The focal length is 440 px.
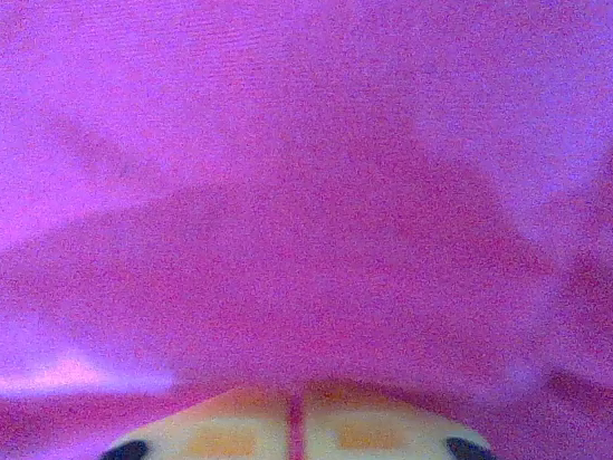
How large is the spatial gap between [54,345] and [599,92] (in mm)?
113

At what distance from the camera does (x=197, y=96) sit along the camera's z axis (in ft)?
0.262

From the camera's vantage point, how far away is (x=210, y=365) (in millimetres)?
86

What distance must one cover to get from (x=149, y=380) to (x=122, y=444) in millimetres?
22

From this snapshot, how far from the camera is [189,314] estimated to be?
84 mm

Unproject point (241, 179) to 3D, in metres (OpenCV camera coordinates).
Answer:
(-0.012, -0.009, 0.080)

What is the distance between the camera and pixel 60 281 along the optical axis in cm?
8.6

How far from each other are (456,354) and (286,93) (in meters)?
0.060

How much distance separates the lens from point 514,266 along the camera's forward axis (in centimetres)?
8.3

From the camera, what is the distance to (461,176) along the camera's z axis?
0.261 ft

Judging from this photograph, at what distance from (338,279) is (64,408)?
2.50 inches

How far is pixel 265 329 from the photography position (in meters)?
0.086

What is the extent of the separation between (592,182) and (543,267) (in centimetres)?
1.7

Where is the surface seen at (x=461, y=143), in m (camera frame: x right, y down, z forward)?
(0.028, -0.016, 0.079)

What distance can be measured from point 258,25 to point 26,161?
51mm

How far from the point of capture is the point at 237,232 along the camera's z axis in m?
0.083

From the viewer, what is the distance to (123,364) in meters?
0.084

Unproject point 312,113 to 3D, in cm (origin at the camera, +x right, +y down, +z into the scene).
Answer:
(0.1, -2.1, 7.9)
